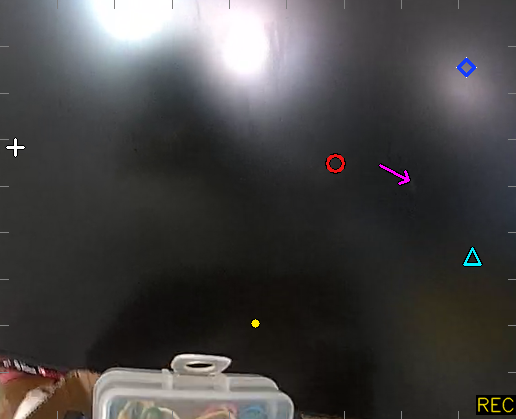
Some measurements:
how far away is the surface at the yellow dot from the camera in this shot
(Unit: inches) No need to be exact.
10 in
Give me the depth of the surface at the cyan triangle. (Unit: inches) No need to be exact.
8 in
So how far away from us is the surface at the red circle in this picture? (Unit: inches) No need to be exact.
8 in
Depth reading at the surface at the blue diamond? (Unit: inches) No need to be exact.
7 in
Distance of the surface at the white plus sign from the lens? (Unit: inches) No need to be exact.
10 in
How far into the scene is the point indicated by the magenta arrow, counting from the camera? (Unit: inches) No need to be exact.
8 in
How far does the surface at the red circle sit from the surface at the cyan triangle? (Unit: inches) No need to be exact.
3 in
